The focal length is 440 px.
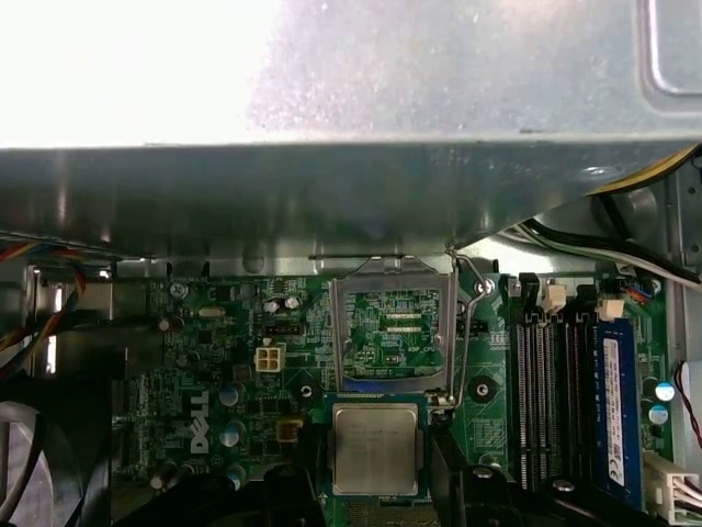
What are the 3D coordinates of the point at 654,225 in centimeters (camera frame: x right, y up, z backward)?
(14.1, 2.0, -19.8)

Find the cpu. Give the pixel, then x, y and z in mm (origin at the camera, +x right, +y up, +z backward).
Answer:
(375,446), at (9, -61, -149)

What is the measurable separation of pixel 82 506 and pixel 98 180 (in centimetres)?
11.9

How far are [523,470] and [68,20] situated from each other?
8.02 inches

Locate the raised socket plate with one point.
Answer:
[338,331]

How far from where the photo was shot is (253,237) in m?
0.134

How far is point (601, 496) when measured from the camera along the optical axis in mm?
99

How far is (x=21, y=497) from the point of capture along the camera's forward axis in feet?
0.424

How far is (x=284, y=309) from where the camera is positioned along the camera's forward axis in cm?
18.9

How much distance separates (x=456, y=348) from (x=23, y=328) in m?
0.161

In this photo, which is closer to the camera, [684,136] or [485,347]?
[684,136]

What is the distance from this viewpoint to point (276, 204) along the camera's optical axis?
8.4 centimetres

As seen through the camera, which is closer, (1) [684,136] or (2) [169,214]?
(1) [684,136]

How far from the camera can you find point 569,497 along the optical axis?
3.91 inches

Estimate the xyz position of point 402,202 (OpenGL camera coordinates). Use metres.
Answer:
(0.010, 0.013, -0.082)

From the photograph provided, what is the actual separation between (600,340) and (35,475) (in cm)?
20.3

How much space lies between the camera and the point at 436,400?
0.182 meters

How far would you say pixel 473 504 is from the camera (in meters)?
0.093
